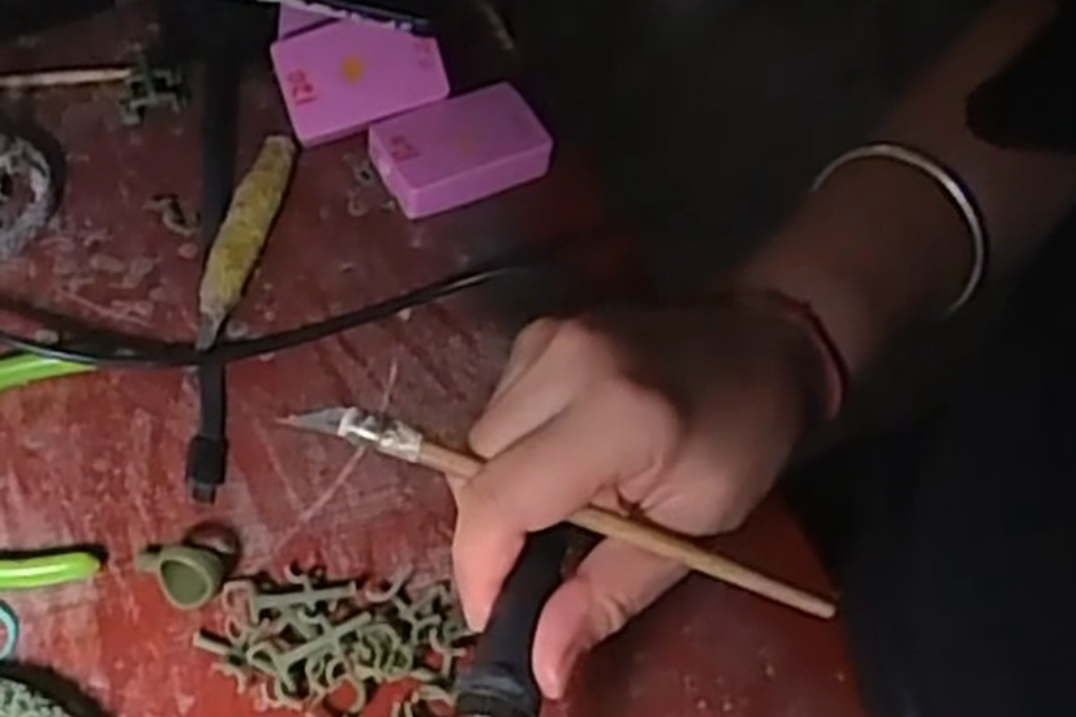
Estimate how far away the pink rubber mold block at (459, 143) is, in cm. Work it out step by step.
Edges: (381, 179), (542, 123)
Physical size across the view ≈ 7.4 cm
Apparent size = √((542 - 381)² + (179 - 123)²) = 170 px
Focal length ≈ 1160 px
Depth = focal length · physical size / apparent size = 1160 · 7.4 / 170 = 50.5 cm
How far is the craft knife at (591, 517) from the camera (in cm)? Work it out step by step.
Edges: (306, 413), (836, 606)
Physical size across the view ≈ 15.5 cm
Apparent size = √((836 - 306)² + (606 - 413)²) = 564 px
Depth = focal length · physical size / apparent size = 1160 · 15.5 / 564 = 31.9 cm
